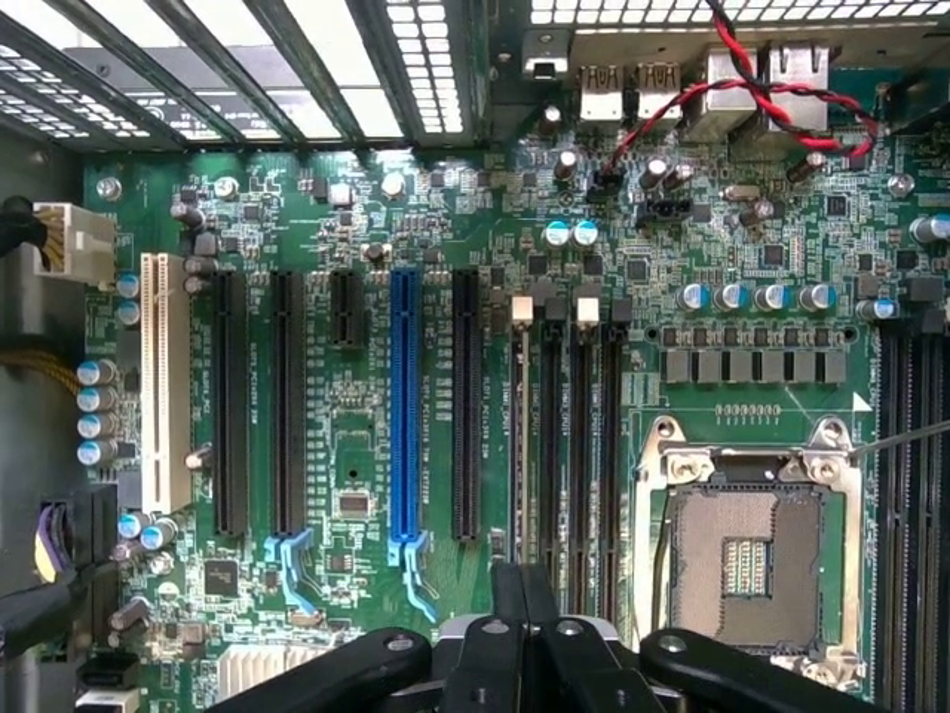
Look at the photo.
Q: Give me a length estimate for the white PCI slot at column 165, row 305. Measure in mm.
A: about 84 mm
